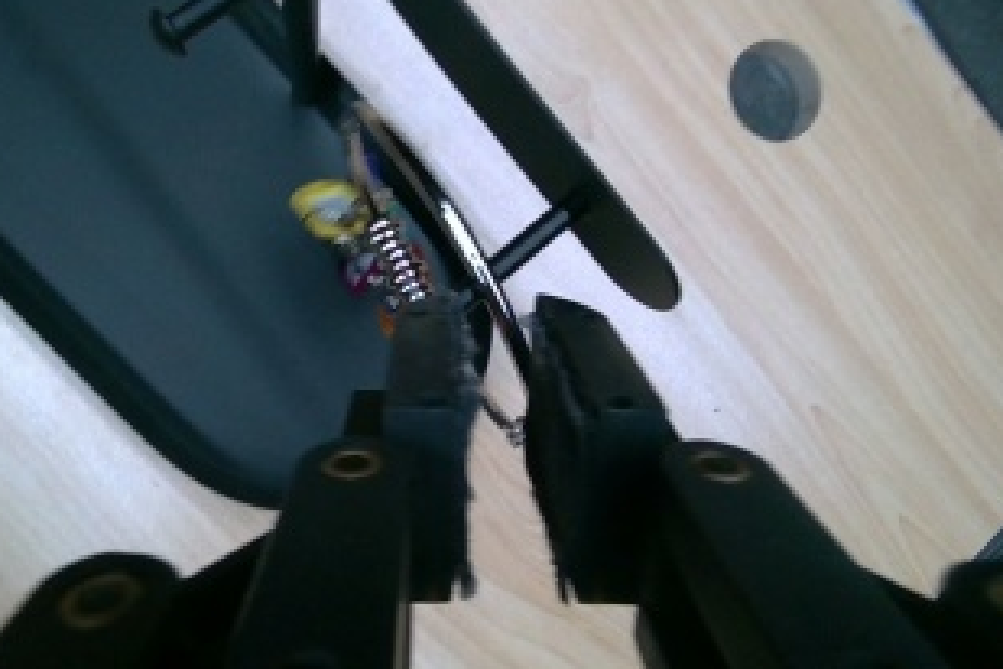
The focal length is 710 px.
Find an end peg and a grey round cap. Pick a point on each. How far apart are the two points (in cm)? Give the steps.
End peg: pixel (537, 235), depth ~ 12.0 cm
Grey round cap: pixel (774, 89), depth ~ 34.6 cm
Offset in the image plane ~ 18.1 cm
Depth offset = 34.6 - 12.0 = 22.6 cm
Distance = sqrt(offset in the image plane**2 + depth offset**2) = sqrt(18.1**2 + 22.6**2) = 29.0 cm
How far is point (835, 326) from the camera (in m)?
0.351
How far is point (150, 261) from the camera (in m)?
0.298
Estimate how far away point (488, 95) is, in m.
0.128
